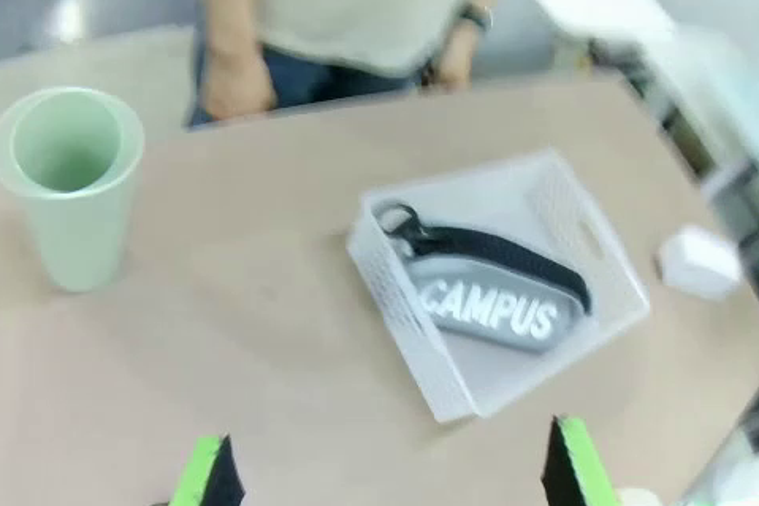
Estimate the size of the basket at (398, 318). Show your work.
True size ≈ 21.6 cm
Opposite edges: (445, 174), (552, 376)
Size in pixels = √((552 - 445)² + (376 - 174)²) = 229 px
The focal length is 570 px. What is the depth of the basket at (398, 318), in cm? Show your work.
Distance from the camera = focal length × true size / size in pixels = 570 × 21.6 / 229 = 53.8 cm
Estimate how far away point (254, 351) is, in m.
0.476
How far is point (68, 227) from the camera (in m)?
0.343
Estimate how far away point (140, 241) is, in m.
0.482
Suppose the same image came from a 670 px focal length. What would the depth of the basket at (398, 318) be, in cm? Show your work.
Distance from the camera = focal length × true size / size in pixels = 670 × 21.6 / 229 = 63.2 cm
